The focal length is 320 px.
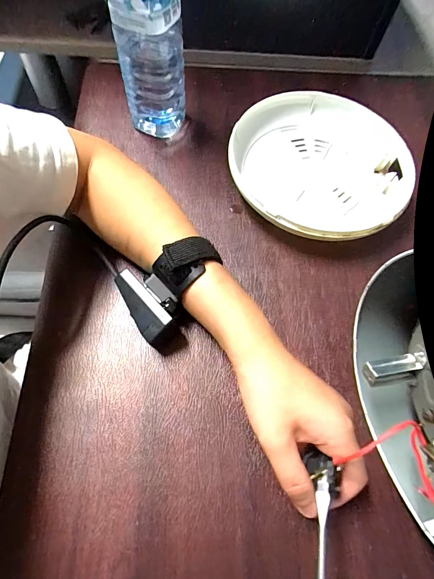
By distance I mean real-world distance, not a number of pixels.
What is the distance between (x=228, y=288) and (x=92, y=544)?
0.212 metres

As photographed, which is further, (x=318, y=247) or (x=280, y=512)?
(x=318, y=247)

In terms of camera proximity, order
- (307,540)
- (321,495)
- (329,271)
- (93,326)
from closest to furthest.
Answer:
(321,495), (307,540), (93,326), (329,271)

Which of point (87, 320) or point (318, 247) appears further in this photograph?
point (318, 247)

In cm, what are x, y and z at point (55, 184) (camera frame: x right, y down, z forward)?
(-12.5, -8.1, 24.7)

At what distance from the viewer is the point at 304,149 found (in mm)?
400

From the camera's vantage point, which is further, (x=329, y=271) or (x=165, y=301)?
(x=329, y=271)

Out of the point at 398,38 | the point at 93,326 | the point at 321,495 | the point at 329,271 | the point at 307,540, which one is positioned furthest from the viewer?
the point at 398,38

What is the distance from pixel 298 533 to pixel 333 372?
12.9 cm

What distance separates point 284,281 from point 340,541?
0.718 feet

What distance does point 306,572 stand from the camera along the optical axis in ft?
0.766

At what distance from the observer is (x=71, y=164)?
0.259 m

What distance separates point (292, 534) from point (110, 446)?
0.156 meters

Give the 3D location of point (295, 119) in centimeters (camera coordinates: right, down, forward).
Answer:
(10.2, -22.0, 41.4)

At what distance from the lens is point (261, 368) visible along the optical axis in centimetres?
23.2

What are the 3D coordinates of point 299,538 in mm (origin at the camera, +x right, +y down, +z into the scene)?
(62, 188, 241)

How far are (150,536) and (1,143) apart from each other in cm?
29.8

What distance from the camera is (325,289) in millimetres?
329

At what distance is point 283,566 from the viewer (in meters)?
0.235

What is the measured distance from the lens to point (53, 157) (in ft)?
0.811

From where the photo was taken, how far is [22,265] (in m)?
0.426

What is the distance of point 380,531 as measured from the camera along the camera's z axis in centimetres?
24.7

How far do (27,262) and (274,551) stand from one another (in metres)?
0.421
